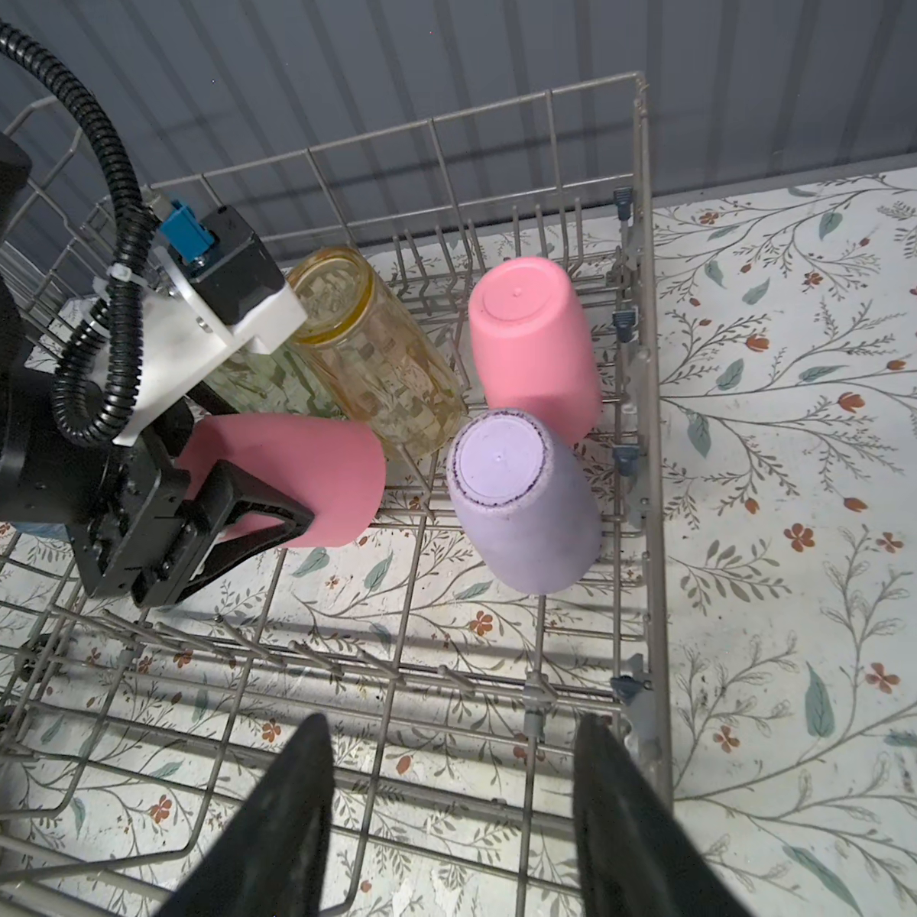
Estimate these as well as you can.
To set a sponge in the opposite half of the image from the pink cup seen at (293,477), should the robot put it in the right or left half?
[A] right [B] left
A
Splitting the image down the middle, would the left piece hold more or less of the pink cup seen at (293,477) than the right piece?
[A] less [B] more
B
